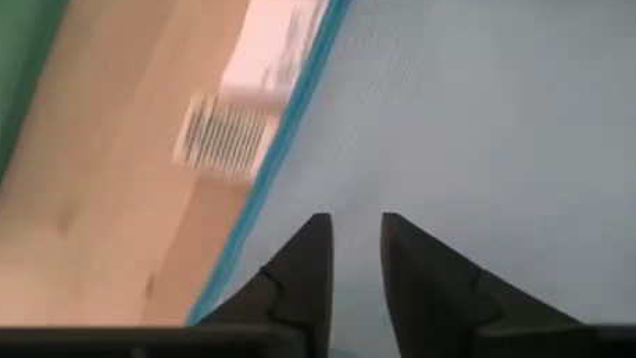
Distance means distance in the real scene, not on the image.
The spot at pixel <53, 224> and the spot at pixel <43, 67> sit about 8 centimetres from each other.
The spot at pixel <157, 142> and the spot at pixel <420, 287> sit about 13 centimetres from each other.
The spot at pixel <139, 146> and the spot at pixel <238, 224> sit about 6 centimetres from each other.
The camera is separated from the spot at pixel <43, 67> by 21 centimetres.
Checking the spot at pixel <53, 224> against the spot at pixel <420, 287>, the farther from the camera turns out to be the spot at pixel <53, 224>.
